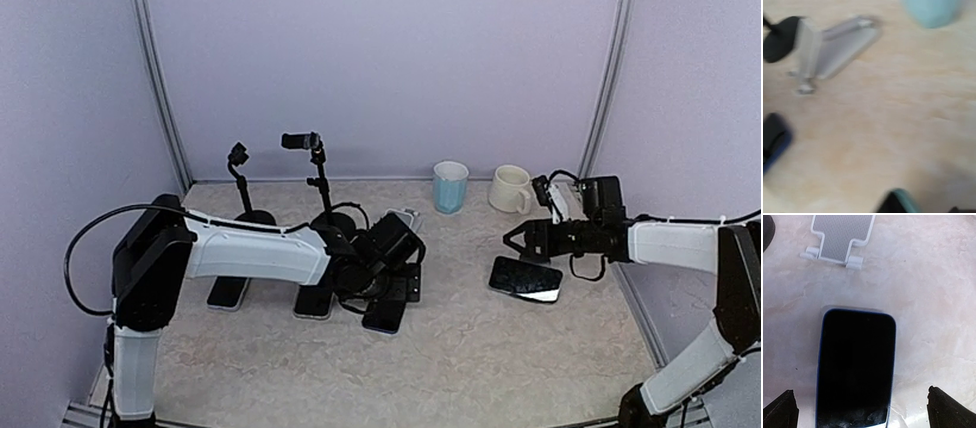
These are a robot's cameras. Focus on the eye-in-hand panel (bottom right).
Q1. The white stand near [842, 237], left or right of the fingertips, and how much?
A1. Left by 0.8 inches

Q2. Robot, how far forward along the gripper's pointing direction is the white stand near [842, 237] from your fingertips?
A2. 4.4 inches

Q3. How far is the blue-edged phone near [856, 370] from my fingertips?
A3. 1.8 inches

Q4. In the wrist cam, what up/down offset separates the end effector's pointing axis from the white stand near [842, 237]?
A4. Up by 4.0 inches

